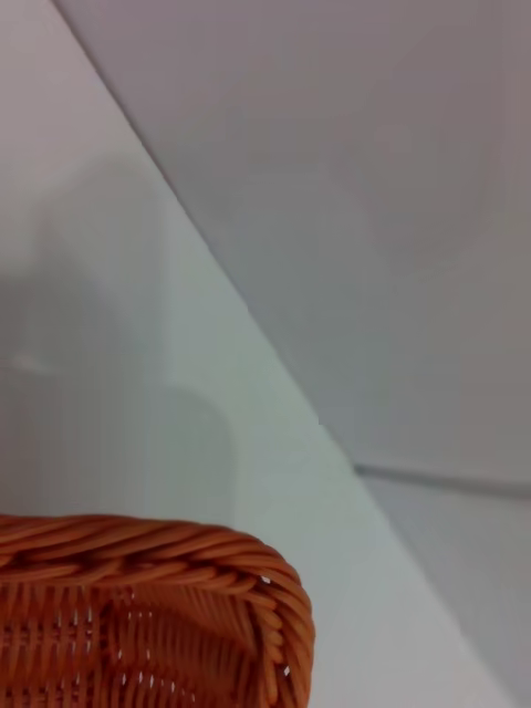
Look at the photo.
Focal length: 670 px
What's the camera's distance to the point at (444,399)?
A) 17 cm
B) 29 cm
B) 29 cm

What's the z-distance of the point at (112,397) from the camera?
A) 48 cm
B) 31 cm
B) 31 cm

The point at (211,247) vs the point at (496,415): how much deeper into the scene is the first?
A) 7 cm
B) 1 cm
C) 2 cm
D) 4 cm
A) 7 cm

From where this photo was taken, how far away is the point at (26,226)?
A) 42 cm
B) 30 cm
B) 30 cm

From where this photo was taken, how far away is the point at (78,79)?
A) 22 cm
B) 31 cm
B) 31 cm

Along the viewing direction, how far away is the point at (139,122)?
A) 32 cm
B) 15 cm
A) 32 cm

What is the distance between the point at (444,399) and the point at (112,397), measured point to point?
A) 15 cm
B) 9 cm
A) 15 cm

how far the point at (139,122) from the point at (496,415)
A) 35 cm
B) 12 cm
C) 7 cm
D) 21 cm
D) 21 cm

